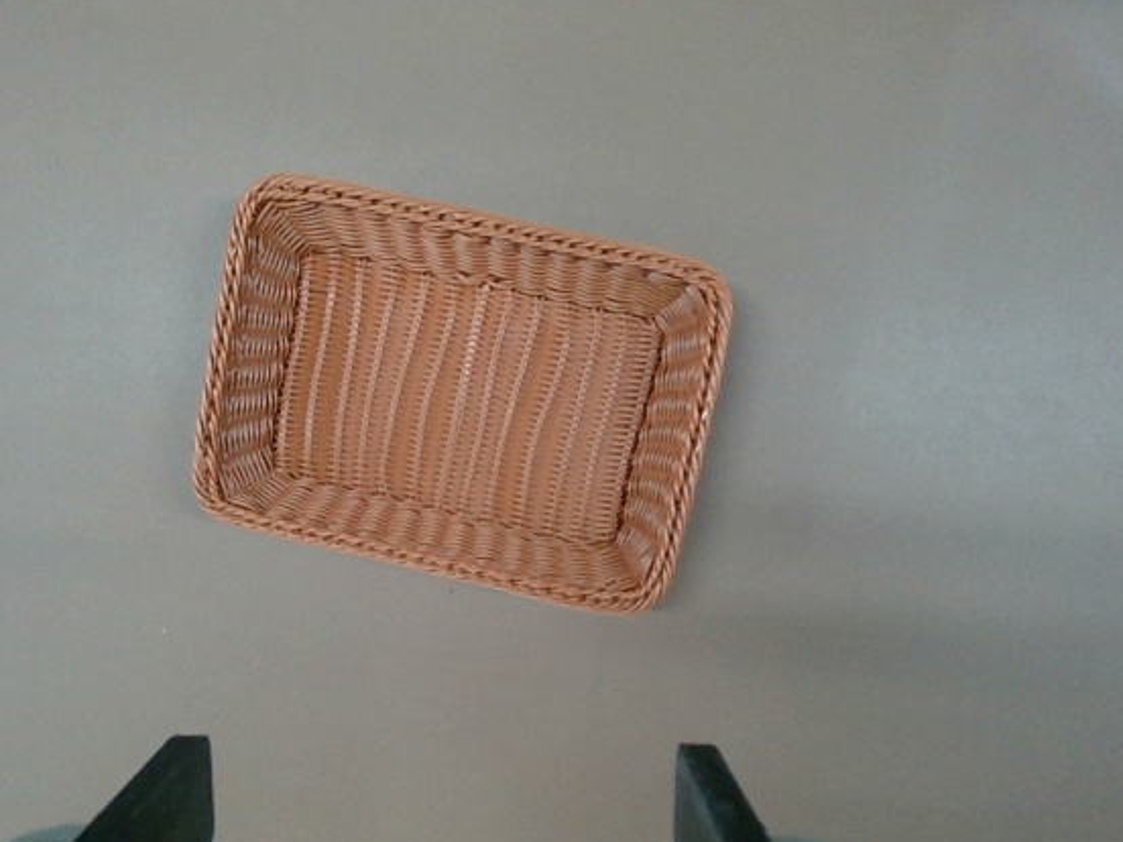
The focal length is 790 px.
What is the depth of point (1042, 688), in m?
0.590
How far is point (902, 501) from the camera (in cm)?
58.3
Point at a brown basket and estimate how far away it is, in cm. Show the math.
Location: (247, 356)
Endpoints: (212, 342), (702, 447)
Apparent size = √((702 - 212)² + (447 - 342)²) = 501 px
Actual size ≈ 34.4 cm
Depth = focal length × actual size / apparent size = 790 × 34.4 / 501 = 54.2 cm
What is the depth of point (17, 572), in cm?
63.5
